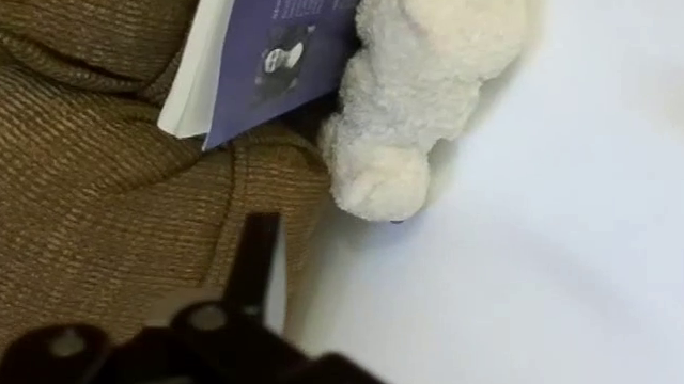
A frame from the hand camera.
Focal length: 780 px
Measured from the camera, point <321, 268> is 562 millimeters away.
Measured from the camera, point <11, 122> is 366 millimeters away.
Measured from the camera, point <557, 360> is 457 millimeters away.
